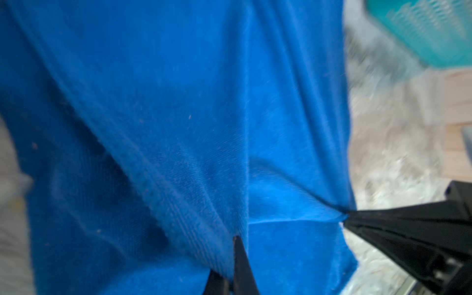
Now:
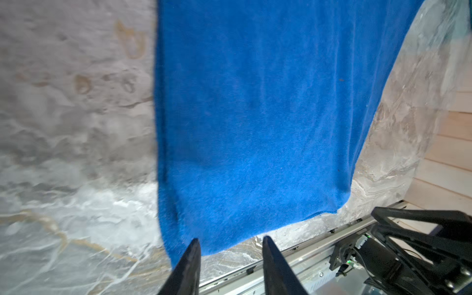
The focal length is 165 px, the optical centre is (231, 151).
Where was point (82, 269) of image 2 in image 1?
out of view
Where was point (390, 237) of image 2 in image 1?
moved
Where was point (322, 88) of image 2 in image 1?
[295, 225]
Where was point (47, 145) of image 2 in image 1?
out of view
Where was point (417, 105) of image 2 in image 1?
[407, 151]
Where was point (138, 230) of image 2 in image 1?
out of view
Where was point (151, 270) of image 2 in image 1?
out of view
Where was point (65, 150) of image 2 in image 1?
out of view
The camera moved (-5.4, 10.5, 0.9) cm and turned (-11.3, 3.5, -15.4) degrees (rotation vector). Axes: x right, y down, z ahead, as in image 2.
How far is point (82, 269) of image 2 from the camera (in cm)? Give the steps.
Same point in image 1: out of view, so can't triangulate
Depth ~ 11.7 cm
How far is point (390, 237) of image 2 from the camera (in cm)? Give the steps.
Same point in image 1: it moved, so can't triangulate
Depth ~ 20.2 cm
